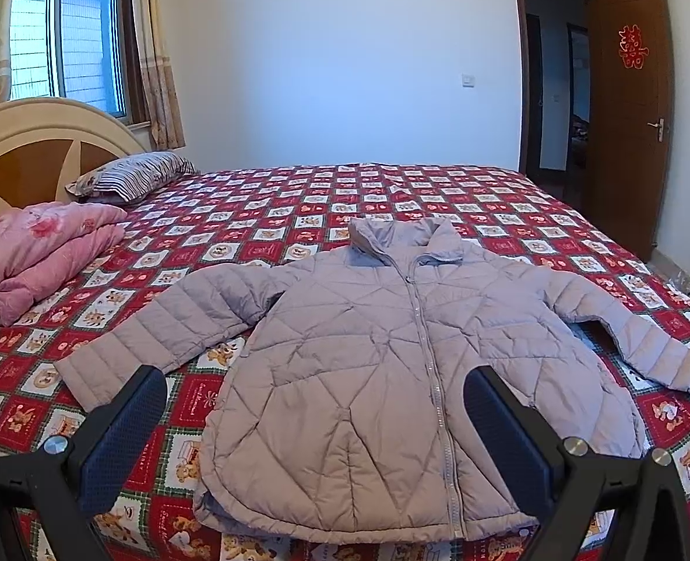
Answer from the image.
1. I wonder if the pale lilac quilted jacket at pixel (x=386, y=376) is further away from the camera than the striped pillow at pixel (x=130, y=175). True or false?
false
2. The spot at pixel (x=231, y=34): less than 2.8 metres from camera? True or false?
true
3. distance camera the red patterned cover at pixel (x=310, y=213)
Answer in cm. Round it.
roughly 103 centimetres
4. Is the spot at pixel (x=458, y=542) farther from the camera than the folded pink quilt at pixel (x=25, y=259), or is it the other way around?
the folded pink quilt at pixel (x=25, y=259)
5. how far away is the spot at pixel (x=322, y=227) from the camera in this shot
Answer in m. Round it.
roughly 0.94 metres
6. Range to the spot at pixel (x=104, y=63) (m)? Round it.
roughly 1.45 metres
